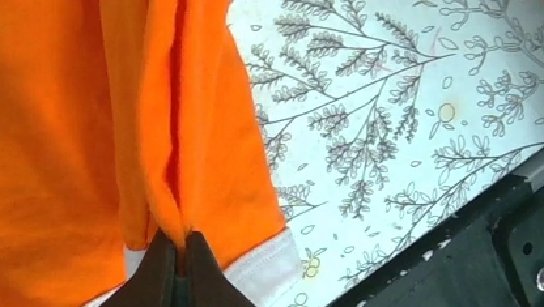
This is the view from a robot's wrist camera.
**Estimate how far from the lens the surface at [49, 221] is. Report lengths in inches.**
About 7.0 in.

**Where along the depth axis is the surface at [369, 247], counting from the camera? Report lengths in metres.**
Estimated at 0.260 m.

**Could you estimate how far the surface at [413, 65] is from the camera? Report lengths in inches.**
It's roughly 10.3 in from the lens.

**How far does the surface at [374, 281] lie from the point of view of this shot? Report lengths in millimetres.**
Its depth is about 264 mm.

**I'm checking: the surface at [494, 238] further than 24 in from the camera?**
No

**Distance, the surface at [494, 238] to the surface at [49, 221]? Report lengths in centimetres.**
About 21.3 cm, straight-line.

